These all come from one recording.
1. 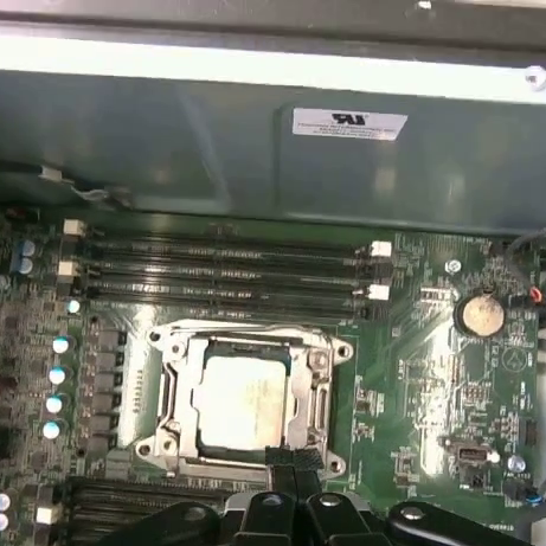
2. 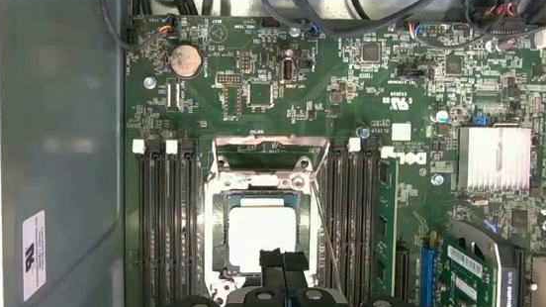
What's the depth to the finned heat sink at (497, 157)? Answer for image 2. Approximately 26cm.
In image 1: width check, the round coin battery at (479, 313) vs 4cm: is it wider no
